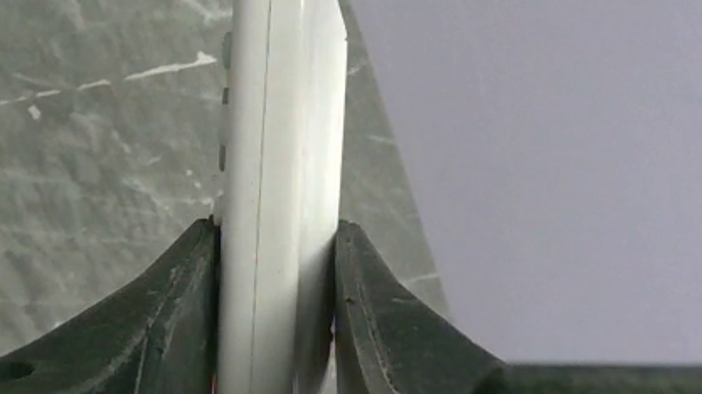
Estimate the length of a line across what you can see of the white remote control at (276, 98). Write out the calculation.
True size ≈ 2.1 cm
Edges: (224, 96), (343, 101)
Apparent size = √((343 − 224)² + (101 − 96)²) = 119 px
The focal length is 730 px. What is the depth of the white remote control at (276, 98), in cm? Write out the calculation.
Distance = focal length × true size ÷ apparent size = 730 × 2.1 ÷ 119 = 12.9 cm
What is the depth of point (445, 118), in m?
0.76
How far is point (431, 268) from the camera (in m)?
0.78
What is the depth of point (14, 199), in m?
0.36
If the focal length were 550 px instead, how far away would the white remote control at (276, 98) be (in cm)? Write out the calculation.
Distance = focal length × true size ÷ apparent size = 550 × 2.1 ÷ 119 = 9.7 cm
